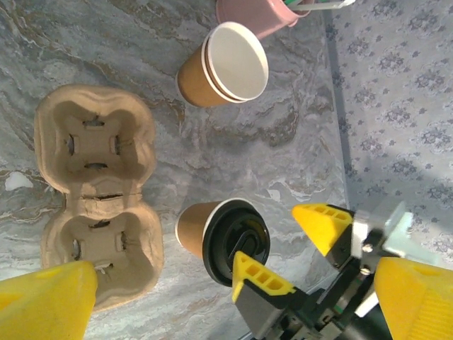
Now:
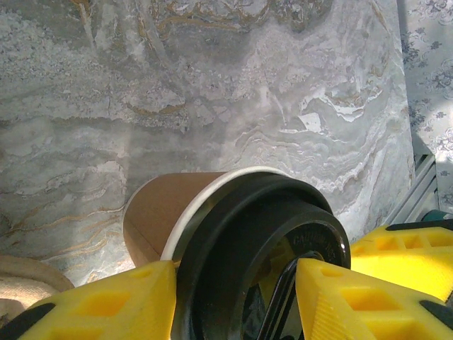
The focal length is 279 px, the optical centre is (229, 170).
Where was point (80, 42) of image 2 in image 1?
[175, 134]
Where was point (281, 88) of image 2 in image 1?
[259, 172]
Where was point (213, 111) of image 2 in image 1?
[222, 174]
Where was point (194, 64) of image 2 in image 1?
[218, 151]
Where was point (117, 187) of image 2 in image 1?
[172, 197]
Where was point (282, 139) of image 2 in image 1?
[255, 199]
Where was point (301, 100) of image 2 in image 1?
[269, 181]
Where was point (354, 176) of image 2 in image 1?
[301, 237]
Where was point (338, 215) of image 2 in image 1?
[286, 259]
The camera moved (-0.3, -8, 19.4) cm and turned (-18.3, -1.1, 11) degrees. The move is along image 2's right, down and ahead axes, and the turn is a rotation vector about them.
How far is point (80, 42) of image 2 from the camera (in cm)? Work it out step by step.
Same point in image 1: (175, 134)
Lens distortion: small
Corrected for the turn = (175, 134) rotated by (18.3, 1.1, -11) degrees = (160, 49)
Disparity in x = 160 − 80 = 80 px
Pixels from centre = 160 − 229 = -69 px
Depth = (focal length × move right − pixels from centre × move ahead) ÷ disparity = (279 × (-0.3) − (-69) × 19.4) ÷ 80 = (-83.7 − (-1338.6)) ÷ 80 = 1254.9 ÷ 80 = 15.7 cm
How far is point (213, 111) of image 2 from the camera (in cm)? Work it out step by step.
Same point in image 1: (222, 174)
Lens distortion: small
Corrected for the turn = (222, 174) rotated by (18.3, 1.1, -11) degrees = (219, 84)
Disparity in y = 84 − 111 = -27 px
Pixels from centre = 84 − 170 = -86 px
Depth = (focal length × move down − pixels from centre × move ahead) ÷ disparity = (279 × (-8) − (-86) × 19.4) ÷ (-27) = (-2232 − (-1668.4)) ÷ (-27) = -563.6 ÷ (-27) = 20.9 cm
